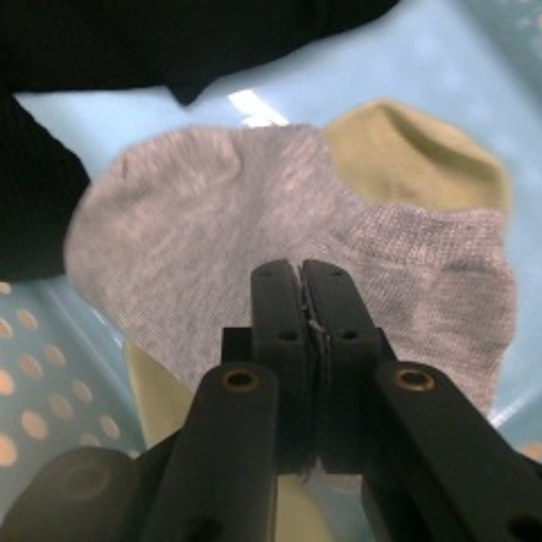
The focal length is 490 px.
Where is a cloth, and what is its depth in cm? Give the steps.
Pixel: (217, 199)
Opposite edges: (69, 241), (512, 278)
Span in pixels = sqrt((512 - 69)^2 + (278 - 241)^2) = 445 px
Real span ≈ 13.9 cm
Distance from the camera = focal length * real span / span in pixels = 490 * 13.9 / 445 = 15.3 cm
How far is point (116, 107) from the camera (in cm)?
18.3
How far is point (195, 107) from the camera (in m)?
0.182
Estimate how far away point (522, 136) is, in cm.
17.6
